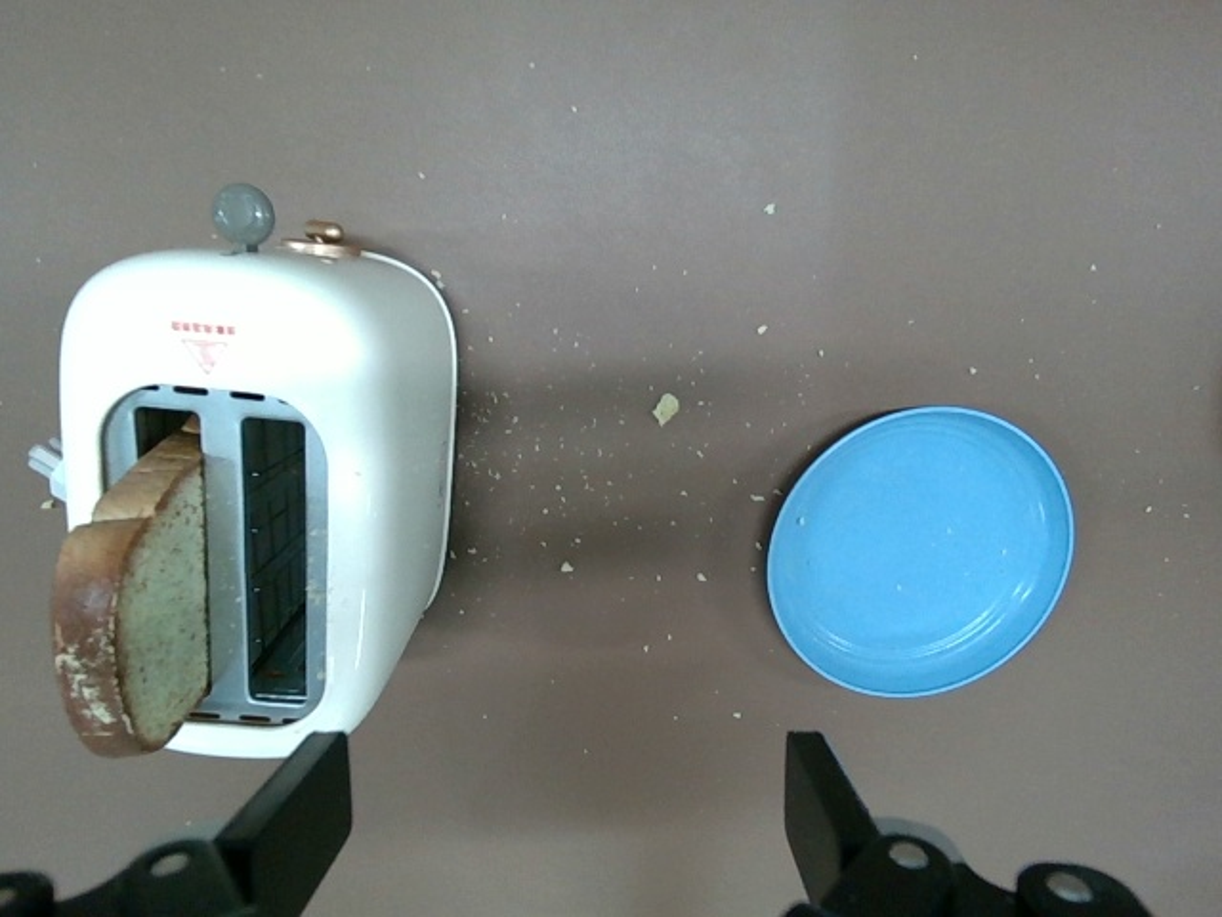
<question>Ignoring the half of the frame that the toaster @ x=308, y=352 is missing from, which half remains to look at, left or right?</question>
<answer>left</answer>
<question>To drag the bread slice @ x=128, y=600 toward the middle of the image, which side of it do you hold, left or right?</question>
<answer>right</answer>
